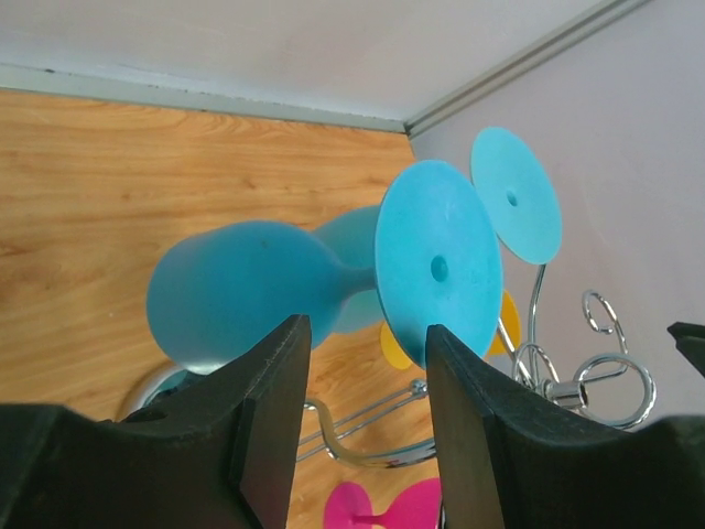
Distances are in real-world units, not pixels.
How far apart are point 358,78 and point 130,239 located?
1.302 ft

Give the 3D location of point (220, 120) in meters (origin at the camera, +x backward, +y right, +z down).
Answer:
(-0.558, -0.153, -0.167)

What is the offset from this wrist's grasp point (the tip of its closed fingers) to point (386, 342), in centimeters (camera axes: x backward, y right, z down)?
(-50.1, 4.2, 8.6)

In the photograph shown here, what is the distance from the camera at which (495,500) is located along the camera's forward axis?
0.211ft

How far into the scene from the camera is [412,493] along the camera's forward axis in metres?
0.440

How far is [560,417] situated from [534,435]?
0.059 feet

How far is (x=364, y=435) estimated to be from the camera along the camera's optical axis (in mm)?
569

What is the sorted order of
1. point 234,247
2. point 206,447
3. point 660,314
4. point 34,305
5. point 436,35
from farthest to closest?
point 660,314, point 436,35, point 34,305, point 234,247, point 206,447

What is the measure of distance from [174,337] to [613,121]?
2.387 ft

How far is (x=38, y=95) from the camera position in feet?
1.366

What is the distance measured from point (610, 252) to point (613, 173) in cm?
12.6

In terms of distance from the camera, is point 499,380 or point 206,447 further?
point 499,380

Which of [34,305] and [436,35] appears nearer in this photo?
[34,305]

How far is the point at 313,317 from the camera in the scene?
19.8 cm

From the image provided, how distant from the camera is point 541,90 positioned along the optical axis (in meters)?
0.776

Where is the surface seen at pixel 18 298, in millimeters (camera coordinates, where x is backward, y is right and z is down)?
(-360, -250, 25)

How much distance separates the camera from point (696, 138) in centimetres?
65.3

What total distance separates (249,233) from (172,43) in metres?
0.341

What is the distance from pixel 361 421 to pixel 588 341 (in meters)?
0.451

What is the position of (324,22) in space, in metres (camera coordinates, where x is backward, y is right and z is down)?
(-0.518, -0.030, -0.263)

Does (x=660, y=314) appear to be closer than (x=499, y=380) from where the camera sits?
No

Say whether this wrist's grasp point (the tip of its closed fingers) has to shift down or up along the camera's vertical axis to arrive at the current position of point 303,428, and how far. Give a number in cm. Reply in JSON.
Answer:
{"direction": "down", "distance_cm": 15.6}

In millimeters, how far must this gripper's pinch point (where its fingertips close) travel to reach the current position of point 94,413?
320

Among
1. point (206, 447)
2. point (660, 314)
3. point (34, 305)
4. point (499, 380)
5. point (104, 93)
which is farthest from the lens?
point (660, 314)

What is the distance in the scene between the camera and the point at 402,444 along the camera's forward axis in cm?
61.3

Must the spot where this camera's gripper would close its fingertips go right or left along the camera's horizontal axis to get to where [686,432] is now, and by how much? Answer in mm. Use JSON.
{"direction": "right", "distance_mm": 20}

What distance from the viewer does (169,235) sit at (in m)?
0.466
